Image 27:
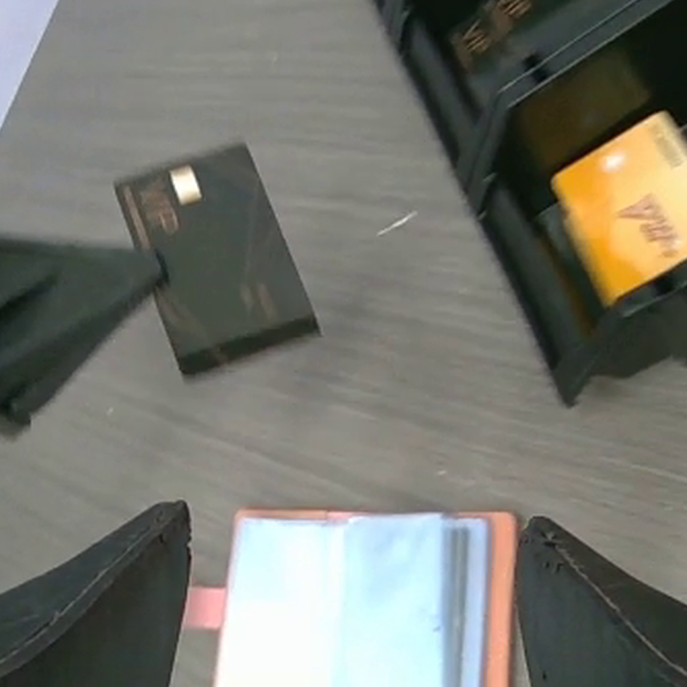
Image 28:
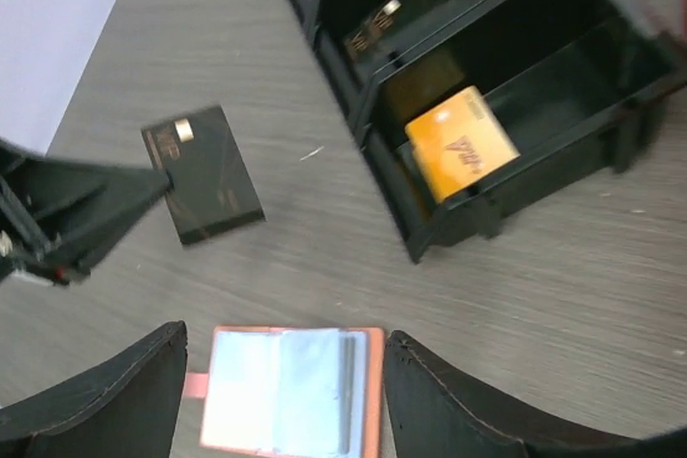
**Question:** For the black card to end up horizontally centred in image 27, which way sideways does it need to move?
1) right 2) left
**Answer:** 1

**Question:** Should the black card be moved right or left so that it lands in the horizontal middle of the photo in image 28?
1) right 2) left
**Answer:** 1

